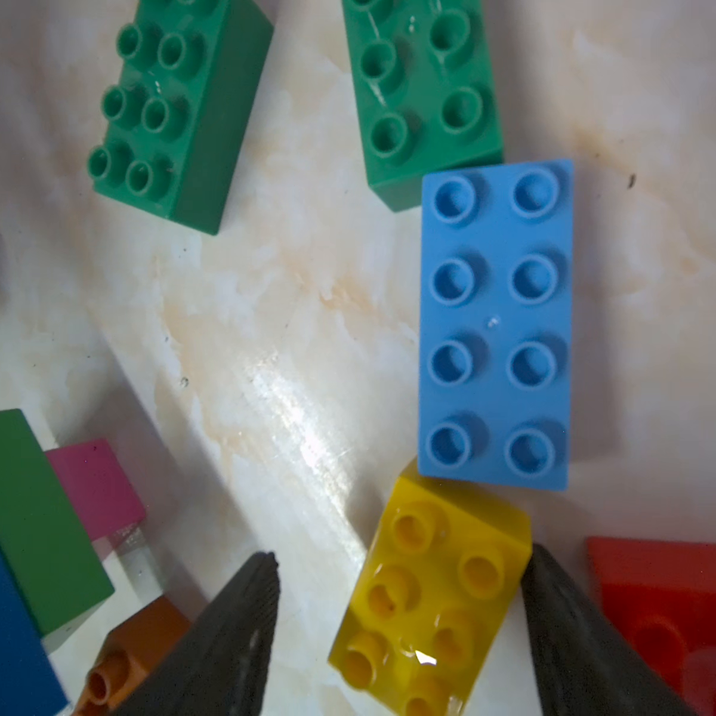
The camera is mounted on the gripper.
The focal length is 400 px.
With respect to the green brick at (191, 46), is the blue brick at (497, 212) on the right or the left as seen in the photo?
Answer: Right.
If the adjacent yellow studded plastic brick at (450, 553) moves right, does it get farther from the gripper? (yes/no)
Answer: Yes.
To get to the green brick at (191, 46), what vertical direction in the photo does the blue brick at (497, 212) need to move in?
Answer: Up.
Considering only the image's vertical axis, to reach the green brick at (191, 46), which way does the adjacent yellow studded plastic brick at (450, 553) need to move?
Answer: Up.
